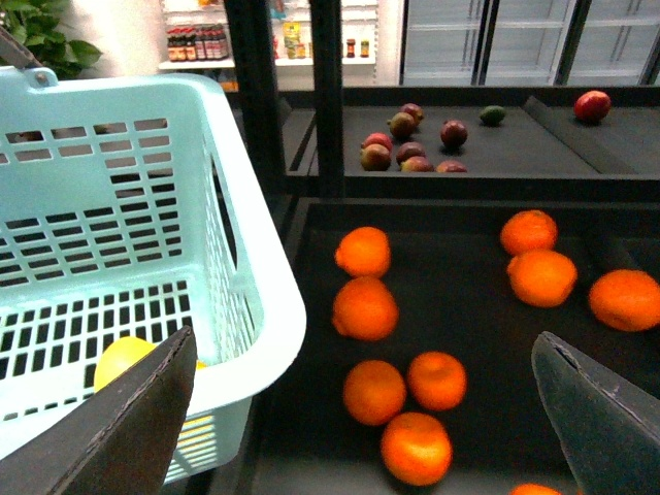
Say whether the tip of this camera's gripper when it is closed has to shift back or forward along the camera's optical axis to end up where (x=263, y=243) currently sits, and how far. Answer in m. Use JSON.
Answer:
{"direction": "forward", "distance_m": 0.106}

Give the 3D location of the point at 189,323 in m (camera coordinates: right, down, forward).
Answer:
(-0.129, 0.065, 0.376)

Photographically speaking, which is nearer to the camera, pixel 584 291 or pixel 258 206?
pixel 258 206

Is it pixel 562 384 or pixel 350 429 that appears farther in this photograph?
pixel 350 429

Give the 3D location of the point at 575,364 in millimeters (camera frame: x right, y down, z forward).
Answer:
(51, 23, 85)

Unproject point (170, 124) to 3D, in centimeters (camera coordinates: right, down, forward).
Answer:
(-12.9, -10.4, 33.0)

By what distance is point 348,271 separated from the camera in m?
0.676

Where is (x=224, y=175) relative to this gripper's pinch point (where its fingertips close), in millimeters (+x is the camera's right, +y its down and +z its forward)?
(-71, -68, 144)

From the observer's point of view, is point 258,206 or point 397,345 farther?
point 397,345

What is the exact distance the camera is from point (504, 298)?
70.3 centimetres

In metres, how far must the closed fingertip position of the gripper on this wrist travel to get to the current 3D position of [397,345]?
0.529

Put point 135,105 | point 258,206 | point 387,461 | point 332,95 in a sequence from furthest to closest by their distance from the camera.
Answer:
point 332,95, point 387,461, point 135,105, point 258,206

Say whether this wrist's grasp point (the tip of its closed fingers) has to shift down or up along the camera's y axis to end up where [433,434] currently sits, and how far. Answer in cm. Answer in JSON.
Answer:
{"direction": "down", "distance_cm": 17.6}

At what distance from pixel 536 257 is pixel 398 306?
0.786 ft

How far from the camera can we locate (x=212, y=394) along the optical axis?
0.143 metres

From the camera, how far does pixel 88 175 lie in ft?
1.094

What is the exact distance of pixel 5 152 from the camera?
30.0cm

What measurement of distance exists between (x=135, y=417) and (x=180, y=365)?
0.017 metres

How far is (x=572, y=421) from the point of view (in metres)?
0.086

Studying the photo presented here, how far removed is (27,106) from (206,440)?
26.4cm

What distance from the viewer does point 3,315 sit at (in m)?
0.375

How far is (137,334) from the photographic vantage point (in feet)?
1.212

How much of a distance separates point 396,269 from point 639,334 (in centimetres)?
38.9

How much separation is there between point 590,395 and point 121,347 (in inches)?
11.46

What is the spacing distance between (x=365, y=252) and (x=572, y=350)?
576 mm

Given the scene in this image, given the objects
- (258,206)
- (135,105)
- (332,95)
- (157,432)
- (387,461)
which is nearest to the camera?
(157,432)

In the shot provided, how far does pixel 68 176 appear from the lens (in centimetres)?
32.9
